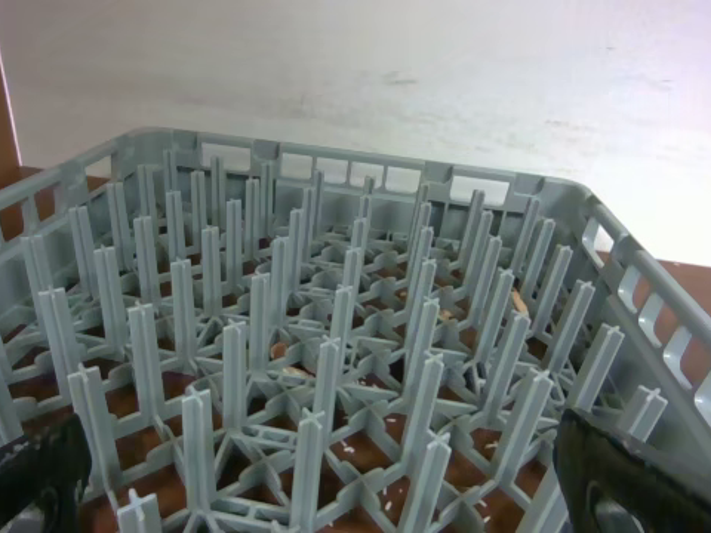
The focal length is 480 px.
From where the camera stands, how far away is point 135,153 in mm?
514

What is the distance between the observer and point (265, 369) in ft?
1.142

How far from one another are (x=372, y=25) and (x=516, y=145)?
21.3cm

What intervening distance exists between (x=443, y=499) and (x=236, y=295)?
10.11 inches

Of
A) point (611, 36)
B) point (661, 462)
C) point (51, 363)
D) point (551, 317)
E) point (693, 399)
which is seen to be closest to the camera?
point (661, 462)

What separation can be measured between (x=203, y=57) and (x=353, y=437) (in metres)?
0.483

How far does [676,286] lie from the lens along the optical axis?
330mm

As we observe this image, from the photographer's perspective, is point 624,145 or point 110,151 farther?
point 624,145

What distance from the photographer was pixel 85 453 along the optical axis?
0.299ft

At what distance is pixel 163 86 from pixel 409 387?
492 millimetres

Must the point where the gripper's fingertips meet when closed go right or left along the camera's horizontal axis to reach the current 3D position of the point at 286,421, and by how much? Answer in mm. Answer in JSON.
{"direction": "left", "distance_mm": 39}

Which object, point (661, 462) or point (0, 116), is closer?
point (661, 462)

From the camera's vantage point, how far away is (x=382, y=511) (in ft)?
0.865

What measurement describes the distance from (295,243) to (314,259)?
0.051 meters

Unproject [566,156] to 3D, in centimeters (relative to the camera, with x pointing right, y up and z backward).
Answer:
(24.3, 12.8, -57.1)

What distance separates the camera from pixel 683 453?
11.33 inches

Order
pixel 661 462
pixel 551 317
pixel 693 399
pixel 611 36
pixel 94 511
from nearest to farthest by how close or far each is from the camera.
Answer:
pixel 661 462, pixel 94 511, pixel 693 399, pixel 551 317, pixel 611 36

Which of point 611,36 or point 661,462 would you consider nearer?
point 661,462

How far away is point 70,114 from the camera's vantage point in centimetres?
62.6

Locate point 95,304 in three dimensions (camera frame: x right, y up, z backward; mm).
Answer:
(-216, -31, -386)

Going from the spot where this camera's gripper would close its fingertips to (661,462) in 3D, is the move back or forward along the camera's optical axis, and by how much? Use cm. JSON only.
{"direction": "back", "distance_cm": 2.2}

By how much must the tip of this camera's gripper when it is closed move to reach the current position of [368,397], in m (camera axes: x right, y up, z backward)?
(0.015, -0.055, -0.232)

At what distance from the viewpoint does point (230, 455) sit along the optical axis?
0.948ft

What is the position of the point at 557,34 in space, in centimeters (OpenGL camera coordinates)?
(21.2, 24.4, -51.6)

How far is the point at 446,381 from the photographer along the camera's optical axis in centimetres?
34.9

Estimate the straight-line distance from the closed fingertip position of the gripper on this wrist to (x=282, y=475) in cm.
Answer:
20.6

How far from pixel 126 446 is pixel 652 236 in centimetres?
60.9
